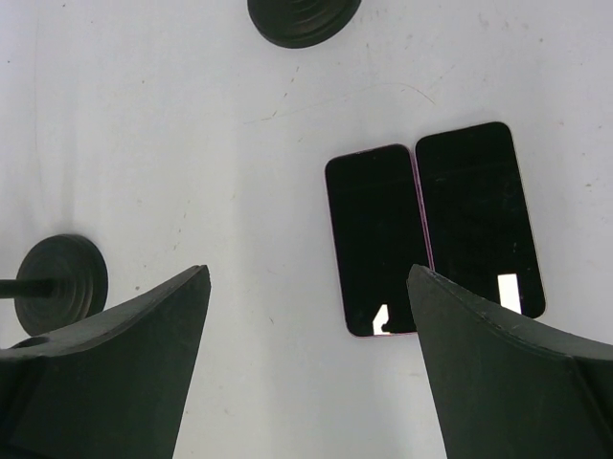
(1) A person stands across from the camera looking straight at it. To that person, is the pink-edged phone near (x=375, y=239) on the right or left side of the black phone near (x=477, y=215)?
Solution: Right
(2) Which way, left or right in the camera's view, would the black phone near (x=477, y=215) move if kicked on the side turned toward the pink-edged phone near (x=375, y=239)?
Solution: Right
